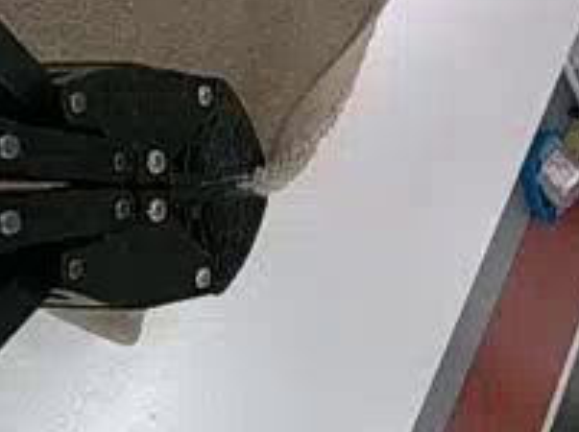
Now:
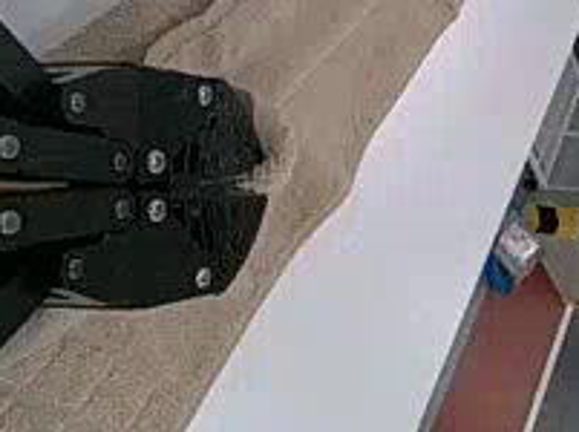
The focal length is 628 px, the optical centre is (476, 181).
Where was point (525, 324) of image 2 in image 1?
[568, 255]
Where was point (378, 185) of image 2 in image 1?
[403, 53]
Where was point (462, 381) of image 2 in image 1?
[504, 311]
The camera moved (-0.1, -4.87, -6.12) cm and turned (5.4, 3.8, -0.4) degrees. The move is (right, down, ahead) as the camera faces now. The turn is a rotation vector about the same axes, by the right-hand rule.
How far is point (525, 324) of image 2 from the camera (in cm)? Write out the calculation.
Same point in image 1: (568, 255)
Lens distortion: small
With the camera's turn undone = (568, 255) rotated by (-5.4, -3.8, 0.4) degrees = (526, 316)
Shift in y = 316 − 324 = -8 px, too small to triangulate
Depth ≈ 277.0 cm
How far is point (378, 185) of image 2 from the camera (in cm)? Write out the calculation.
Same point in image 1: (403, 53)
Lens distortion: small
With the camera's turn undone = (403, 53) rotated by (-5.4, -3.8, 0.4) degrees = (362, 112)
Shift in y = 112 − 185 = -73 px
Pixels from centre = 112 − 181 = -69 px
Depth = (focal length × move down − pixels from centre × move ahead) ÷ shift = (628 × (-4.87) − (-69) × (-6.12)) ÷ (-73) = (-3058.36 − 422.28) ÷ (-73) = -3480.64 ÷ (-73) = 47.7 cm
